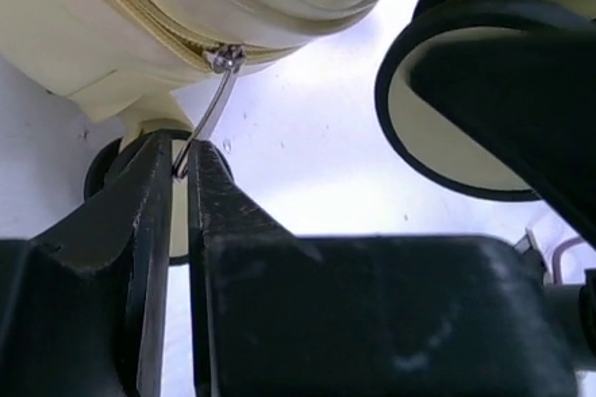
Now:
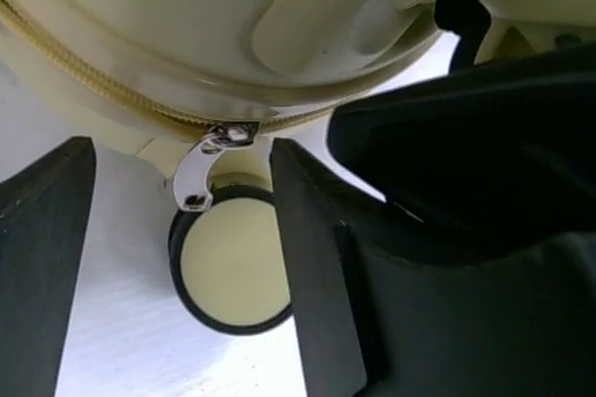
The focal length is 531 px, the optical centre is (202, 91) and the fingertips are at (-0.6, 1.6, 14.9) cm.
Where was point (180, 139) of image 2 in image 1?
[173, 64]
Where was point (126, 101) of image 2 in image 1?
[143, 16]
